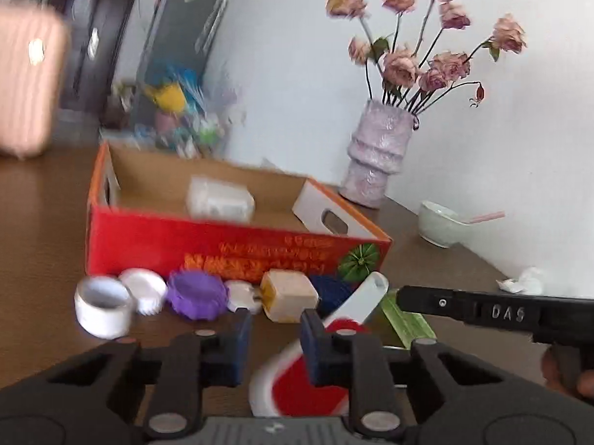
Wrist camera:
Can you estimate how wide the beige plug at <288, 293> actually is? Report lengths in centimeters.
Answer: I'd put it at 5.2 centimeters.
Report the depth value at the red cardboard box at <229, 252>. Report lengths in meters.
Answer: It's about 0.331 meters away.
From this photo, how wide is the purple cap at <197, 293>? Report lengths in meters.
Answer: 0.052 meters or so.
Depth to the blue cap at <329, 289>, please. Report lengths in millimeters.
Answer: About 365 millimeters.
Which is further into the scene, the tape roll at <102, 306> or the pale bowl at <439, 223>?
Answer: My answer is the pale bowl.
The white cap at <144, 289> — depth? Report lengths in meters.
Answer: 0.282 meters or so.
